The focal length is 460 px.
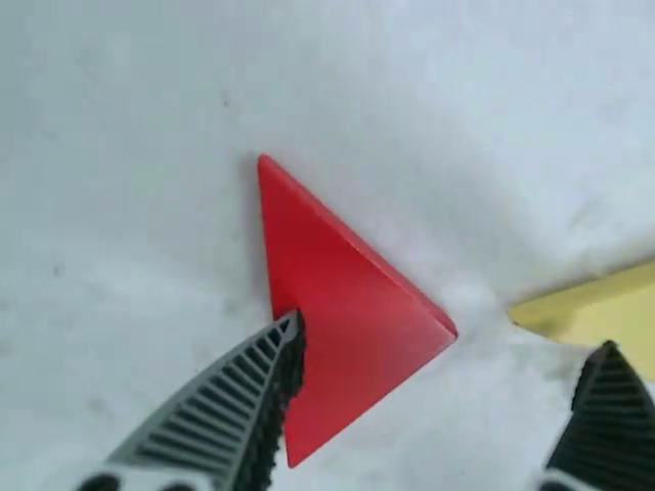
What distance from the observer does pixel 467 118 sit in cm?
10.3

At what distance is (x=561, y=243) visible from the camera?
0.380 feet

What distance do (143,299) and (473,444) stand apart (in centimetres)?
10.7

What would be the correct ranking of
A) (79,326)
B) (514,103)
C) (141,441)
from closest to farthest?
(141,441), (514,103), (79,326)

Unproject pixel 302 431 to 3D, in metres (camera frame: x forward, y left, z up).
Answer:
(0.133, 0.007, -0.053)

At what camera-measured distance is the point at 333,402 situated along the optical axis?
12.7 centimetres

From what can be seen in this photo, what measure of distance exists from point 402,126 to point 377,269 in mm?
33

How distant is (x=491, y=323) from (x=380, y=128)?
2.42 inches

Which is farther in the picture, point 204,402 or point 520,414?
point 520,414

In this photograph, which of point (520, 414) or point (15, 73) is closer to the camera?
point (15, 73)

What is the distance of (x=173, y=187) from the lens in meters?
0.11

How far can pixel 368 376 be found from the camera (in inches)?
4.80

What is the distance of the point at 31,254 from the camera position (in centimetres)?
11.6

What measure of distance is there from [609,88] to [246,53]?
79 mm

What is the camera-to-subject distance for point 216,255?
11.6 centimetres

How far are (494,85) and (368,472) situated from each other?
0.12m

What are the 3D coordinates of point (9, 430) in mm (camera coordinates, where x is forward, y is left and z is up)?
(139, 96, -56)

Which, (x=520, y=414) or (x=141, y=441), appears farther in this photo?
(x=520, y=414)

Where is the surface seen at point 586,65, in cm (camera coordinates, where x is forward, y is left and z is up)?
(9.9, -5.5, 3.8)

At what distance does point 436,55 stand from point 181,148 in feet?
0.20

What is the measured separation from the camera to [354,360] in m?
0.12

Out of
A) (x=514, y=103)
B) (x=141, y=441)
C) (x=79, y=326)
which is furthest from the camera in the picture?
(x=79, y=326)

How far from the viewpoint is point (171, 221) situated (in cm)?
11.3
